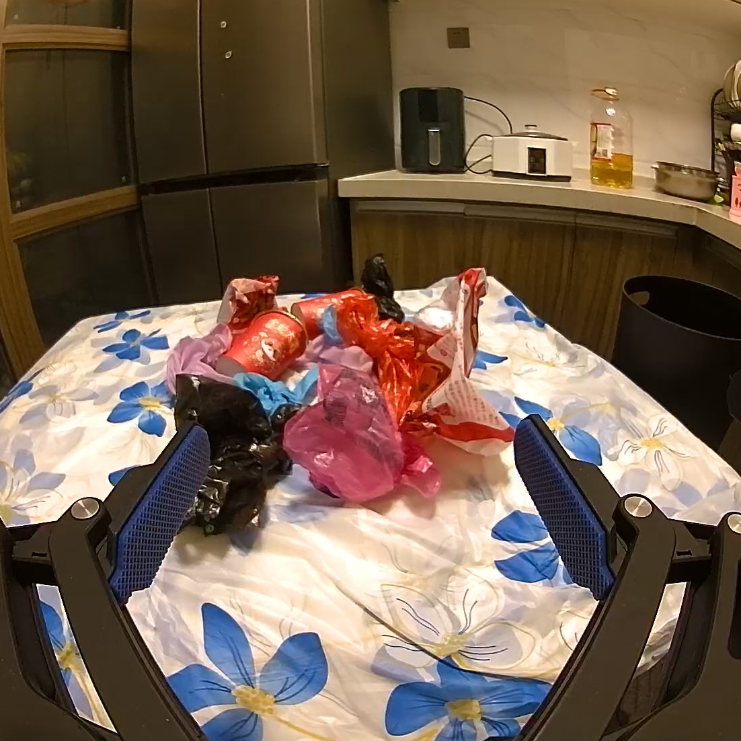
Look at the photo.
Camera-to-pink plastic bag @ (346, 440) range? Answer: 25.5 cm, roughly.
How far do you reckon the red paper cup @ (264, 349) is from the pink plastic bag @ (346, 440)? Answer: It comes to 16.0 cm.
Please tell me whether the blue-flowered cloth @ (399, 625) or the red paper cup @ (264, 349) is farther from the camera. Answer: I think the red paper cup.
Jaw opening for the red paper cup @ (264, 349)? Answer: It's about 5.6 cm across.
